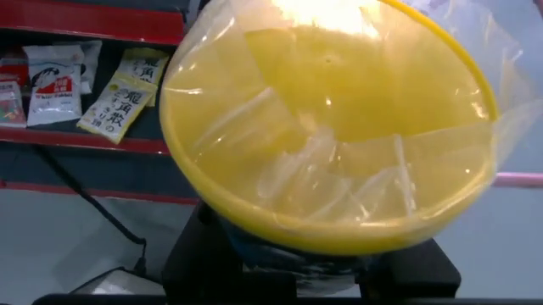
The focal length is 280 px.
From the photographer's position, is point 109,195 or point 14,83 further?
point 109,195

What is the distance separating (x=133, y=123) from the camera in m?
0.764

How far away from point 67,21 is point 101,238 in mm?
948

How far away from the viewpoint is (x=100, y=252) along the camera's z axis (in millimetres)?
1076

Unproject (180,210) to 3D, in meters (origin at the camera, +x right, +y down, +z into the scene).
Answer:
(-0.362, 0.230, 1.147)

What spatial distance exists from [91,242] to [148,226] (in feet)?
0.698

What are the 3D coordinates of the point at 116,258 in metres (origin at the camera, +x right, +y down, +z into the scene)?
(-0.578, 0.397, 1.071)

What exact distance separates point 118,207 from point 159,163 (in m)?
0.245

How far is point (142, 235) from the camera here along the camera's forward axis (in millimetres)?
1108

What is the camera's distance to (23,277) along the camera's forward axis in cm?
104.3

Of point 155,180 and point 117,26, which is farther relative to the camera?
point 155,180

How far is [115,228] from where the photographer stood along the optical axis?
43.66 inches

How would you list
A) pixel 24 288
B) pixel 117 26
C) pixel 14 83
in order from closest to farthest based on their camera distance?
pixel 117 26 → pixel 14 83 → pixel 24 288

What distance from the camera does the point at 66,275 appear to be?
3.437 ft

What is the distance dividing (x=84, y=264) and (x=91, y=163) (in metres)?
0.385

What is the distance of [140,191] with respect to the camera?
110.0 centimetres

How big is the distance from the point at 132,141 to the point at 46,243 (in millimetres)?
694

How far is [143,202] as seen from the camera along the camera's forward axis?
3.760ft

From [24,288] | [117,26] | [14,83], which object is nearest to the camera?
[117,26]

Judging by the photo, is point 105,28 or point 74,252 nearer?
point 105,28

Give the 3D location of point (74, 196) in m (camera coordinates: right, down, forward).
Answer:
(-0.787, 0.173, 1.141)

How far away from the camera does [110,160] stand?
113.4 cm

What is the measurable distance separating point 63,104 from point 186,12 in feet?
1.905
